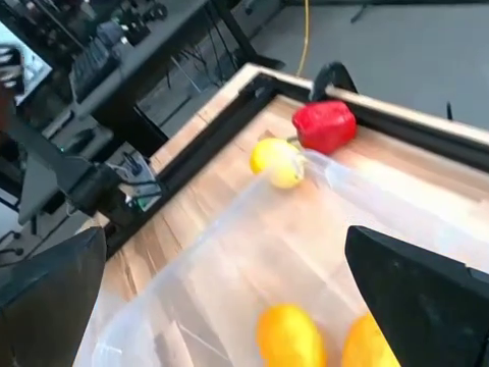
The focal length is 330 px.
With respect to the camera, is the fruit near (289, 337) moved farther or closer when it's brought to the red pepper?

farther

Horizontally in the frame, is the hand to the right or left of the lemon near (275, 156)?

left

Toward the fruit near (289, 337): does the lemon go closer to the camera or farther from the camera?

closer

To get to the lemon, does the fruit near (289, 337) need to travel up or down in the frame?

up

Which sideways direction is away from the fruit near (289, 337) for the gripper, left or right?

left

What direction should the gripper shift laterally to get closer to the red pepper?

right

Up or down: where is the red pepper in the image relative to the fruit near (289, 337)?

up

